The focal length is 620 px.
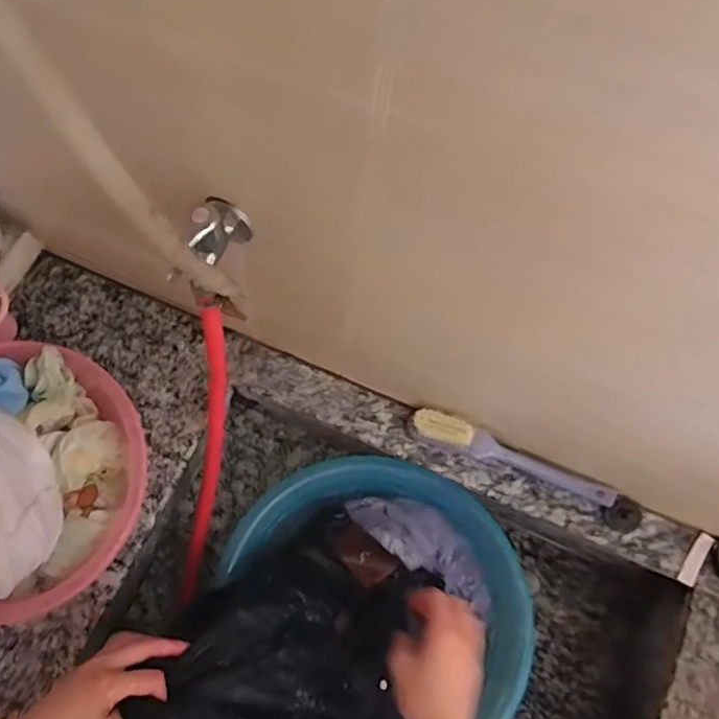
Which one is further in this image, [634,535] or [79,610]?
[634,535]

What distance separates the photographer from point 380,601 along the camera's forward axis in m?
0.704

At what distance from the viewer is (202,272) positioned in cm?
48.1

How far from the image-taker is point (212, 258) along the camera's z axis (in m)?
0.514

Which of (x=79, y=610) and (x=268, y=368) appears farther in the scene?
(x=268, y=368)

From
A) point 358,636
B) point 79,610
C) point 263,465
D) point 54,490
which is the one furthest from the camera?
point 263,465

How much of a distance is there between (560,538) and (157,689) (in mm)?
547

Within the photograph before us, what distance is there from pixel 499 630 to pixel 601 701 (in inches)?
7.70

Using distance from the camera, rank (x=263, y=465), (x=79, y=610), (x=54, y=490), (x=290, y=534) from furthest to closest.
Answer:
(x=263, y=465), (x=290, y=534), (x=79, y=610), (x=54, y=490)

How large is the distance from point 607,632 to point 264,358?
1.829 feet

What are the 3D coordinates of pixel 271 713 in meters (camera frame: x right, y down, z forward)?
(-0.084, 0.336, 0.561)

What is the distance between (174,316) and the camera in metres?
0.758

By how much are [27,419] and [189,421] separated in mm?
180

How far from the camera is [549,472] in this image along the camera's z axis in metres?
0.711

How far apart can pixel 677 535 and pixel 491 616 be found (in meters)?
0.215

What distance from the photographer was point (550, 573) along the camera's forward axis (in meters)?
0.834

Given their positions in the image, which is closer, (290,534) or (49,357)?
(49,357)

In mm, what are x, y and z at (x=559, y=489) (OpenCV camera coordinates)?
(215, 146, 714)

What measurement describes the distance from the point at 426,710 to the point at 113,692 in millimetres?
263

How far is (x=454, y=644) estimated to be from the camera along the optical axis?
55.2 centimetres

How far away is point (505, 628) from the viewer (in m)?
0.711

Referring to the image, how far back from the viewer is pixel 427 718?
513mm

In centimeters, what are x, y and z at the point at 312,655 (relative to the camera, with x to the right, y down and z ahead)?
(-4.9, 30.4, 61.5)
